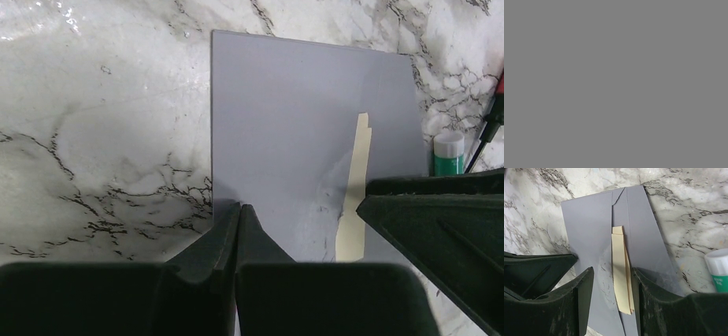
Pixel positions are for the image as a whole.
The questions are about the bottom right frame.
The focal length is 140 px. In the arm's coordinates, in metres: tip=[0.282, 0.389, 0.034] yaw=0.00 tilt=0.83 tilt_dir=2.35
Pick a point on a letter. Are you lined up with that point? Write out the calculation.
Letter: pixel (619, 273)
Where the gripper would land if lowered vertically: (619, 266)
Offset right in the picture ≈ 0.000 m
Offset up in the picture ≈ -0.009 m
Picture right, in the arm's axes = (cos(yaw), sin(yaw)) = (cos(0.00), sin(0.00)) = (1.000, 0.000)
Picture up, in the arm's axes = (-sin(yaw), cos(yaw)) = (0.000, 1.000)
Move = offset right × picture right + offset up × picture up = 0.000 × (1.000, 0.000) + (-0.009) × (0.000, 1.000) = (0.000, -0.009) m
Goal = tip + move = (0.282, 0.389) + (0.000, -0.009) = (0.282, 0.380) m
Distance to move = √(0.000² + (-0.009)²) = 0.009 m
Lined up (within 0.02 m)? 0.009 < 0.02, so yes
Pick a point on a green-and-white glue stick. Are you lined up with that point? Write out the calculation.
Green-and-white glue stick: pixel (719, 269)
Where the gripper would land if lowered vertically: (619, 266)
Offset right in the picture ≈ 0.092 m
Offset up in the picture ≈ 0.026 m (as if seen from straight overhead; perspective puts the point's pixel below the landing spot)
Picture right, in the arm's axes = (cos(yaw), sin(yaw)) = (cos(0.00), sin(0.00)) = (1.000, 0.000)
Picture up, in the arm's axes = (-sin(yaw), cos(yaw)) = (0.000, 1.000)
Move = offset right × picture right + offset up × picture up = 0.092 × (1.000, 0.000) + 0.026 × (0.000, 1.000) = (0.092, 0.026) m
Goal = tip + move = (0.282, 0.389) + (0.092, 0.026) = (0.374, 0.415) m
Distance to move = √(0.092² + 0.026²) = 0.096 m
Lined up (within 0.02 m)? 0.096 ≥ 0.02, so no
